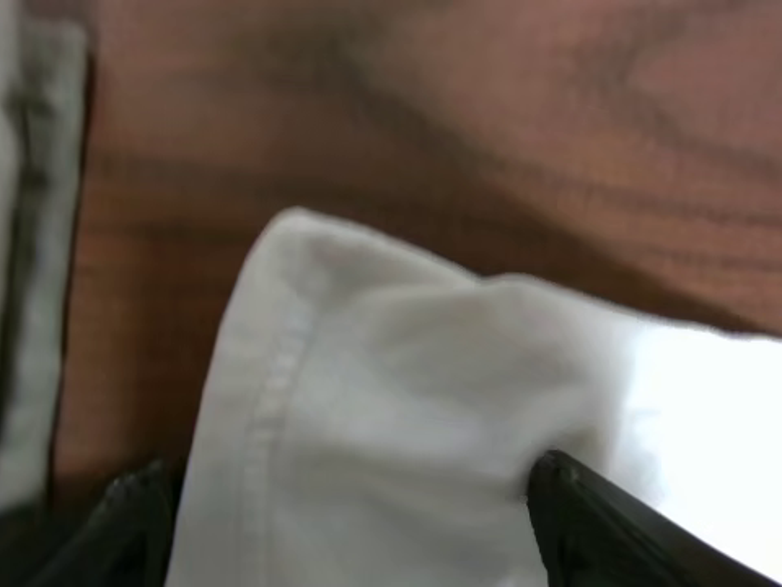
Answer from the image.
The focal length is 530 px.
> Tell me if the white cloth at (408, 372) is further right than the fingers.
yes
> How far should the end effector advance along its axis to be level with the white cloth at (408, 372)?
approximately 0.033 m
